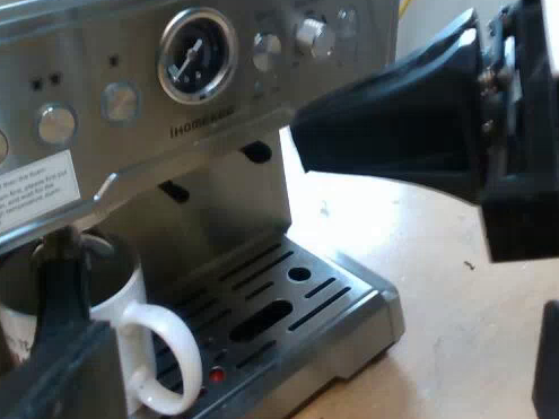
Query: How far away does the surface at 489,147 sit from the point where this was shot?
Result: about 20 centimetres
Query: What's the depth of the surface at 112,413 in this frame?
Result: about 11 centimetres
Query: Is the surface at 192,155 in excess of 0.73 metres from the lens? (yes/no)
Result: no
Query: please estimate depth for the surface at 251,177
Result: about 54 centimetres
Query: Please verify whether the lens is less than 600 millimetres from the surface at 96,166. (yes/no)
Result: yes
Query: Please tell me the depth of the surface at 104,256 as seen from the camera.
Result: about 39 centimetres
